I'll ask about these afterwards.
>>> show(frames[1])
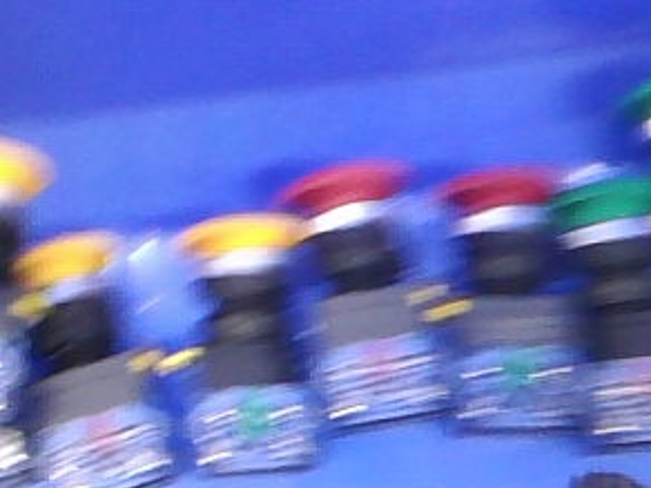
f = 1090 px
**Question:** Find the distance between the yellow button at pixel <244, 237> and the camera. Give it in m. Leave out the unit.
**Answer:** 0.318

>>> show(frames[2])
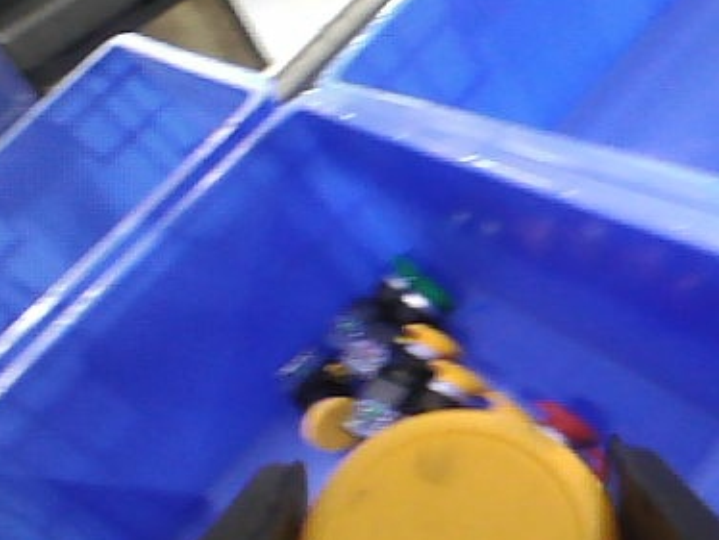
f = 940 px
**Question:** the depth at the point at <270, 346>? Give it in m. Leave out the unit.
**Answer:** 0.646

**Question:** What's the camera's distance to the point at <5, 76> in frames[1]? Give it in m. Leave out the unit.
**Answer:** 0.326

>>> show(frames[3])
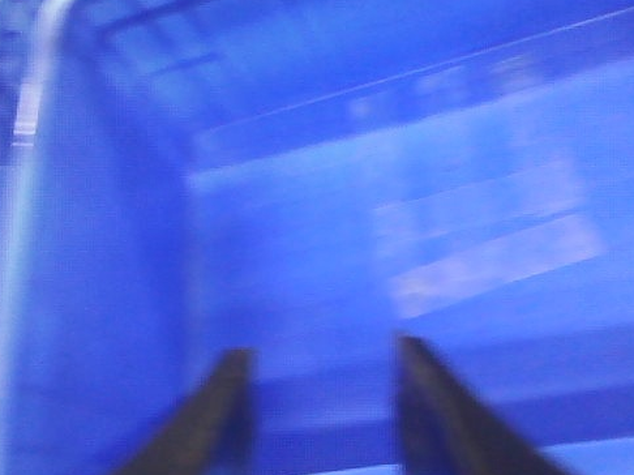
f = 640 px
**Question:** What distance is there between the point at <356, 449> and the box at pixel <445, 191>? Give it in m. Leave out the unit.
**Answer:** 0.181

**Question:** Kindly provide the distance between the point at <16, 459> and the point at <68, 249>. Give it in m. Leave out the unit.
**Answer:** 0.111

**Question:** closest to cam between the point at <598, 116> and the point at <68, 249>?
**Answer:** point at <68, 249>

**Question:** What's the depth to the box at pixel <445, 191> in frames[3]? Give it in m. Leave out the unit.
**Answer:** 0.447

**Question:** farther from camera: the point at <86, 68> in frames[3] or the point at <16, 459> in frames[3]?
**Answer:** point at <86, 68> in frames[3]

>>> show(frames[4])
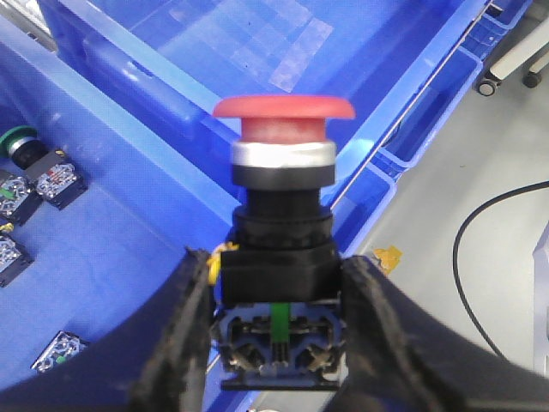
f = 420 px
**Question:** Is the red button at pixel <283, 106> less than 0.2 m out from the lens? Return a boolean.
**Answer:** true

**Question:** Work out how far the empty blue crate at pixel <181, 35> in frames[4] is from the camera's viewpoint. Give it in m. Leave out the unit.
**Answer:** 0.506

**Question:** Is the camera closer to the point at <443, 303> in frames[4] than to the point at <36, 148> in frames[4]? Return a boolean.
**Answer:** false

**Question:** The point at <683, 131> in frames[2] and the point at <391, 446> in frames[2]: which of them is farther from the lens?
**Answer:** point at <683, 131> in frames[2]

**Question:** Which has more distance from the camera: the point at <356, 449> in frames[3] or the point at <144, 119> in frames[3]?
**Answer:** point at <144, 119> in frames[3]

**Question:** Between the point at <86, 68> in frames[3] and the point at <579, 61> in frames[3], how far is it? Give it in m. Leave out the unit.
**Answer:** 0.330

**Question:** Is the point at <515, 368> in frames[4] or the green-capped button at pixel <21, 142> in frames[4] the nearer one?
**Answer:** point at <515, 368> in frames[4]

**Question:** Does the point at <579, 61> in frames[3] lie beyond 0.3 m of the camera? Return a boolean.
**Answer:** true

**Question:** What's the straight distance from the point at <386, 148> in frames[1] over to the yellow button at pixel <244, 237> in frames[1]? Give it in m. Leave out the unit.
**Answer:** 0.069

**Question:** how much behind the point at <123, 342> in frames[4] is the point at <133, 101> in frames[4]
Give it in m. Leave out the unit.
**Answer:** 0.245

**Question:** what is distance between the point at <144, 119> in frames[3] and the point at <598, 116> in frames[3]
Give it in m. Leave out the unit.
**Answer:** 0.313

